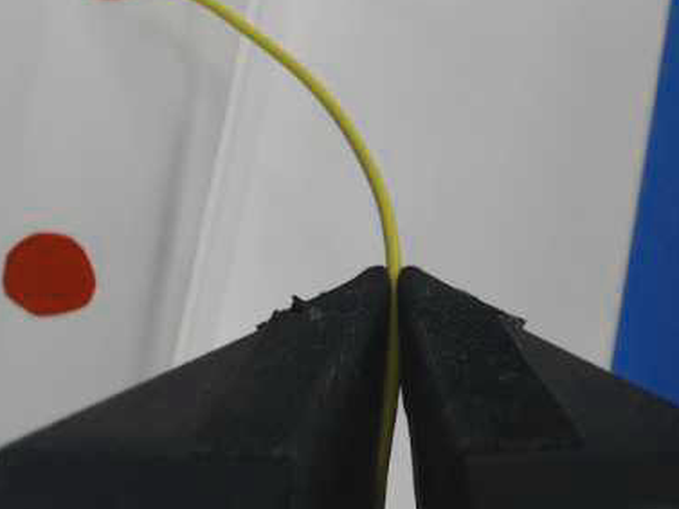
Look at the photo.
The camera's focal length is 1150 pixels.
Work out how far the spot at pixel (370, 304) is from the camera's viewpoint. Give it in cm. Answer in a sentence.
It's 14.0 centimeters away.

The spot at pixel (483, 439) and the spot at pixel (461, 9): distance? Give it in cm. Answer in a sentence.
I'd say 17.1 centimeters.

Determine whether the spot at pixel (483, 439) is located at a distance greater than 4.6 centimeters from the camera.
yes

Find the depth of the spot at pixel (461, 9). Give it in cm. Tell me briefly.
Roughly 24.2 centimeters from the viewpoint.

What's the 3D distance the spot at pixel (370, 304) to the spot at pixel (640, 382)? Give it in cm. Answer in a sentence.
They're about 12.4 centimeters apart.

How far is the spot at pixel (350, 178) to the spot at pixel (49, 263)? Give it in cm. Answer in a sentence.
My estimate is 6.5 centimeters.

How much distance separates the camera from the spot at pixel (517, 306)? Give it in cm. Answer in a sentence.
I'd estimate 24.2 centimeters.

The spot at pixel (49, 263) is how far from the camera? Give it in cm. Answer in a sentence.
It's about 21.3 centimeters away.

